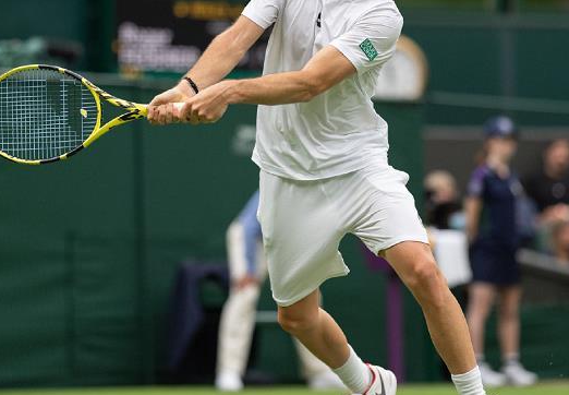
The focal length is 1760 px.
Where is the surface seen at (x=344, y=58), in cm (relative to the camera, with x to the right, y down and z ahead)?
(24, -55, 690)

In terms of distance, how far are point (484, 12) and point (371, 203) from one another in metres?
14.4

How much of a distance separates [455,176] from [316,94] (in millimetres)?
12173

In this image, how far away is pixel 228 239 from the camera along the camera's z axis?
575 inches

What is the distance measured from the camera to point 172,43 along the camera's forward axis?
706 inches

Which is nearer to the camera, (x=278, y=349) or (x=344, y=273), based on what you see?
(x=344, y=273)

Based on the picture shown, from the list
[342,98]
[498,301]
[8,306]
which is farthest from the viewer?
[498,301]

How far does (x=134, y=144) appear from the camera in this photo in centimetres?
1428

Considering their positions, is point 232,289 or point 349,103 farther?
point 232,289

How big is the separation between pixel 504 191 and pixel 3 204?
4.35 metres

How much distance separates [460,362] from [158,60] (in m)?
11.1

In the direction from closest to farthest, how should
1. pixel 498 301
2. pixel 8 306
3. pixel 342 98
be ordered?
1. pixel 342 98
2. pixel 8 306
3. pixel 498 301

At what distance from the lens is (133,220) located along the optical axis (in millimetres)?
14302

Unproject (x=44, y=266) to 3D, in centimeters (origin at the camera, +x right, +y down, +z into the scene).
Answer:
(-186, 53, 1369)

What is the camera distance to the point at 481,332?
49.9 ft

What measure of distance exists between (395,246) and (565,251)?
10049mm

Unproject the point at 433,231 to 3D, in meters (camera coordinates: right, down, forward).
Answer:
(1.31, 0.30, 15.44)

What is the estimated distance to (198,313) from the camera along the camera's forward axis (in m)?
14.4

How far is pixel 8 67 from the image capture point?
14084 mm

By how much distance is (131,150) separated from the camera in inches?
561

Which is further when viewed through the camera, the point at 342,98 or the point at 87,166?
the point at 87,166

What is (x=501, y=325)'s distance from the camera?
15162 mm

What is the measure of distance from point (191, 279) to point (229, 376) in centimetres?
87
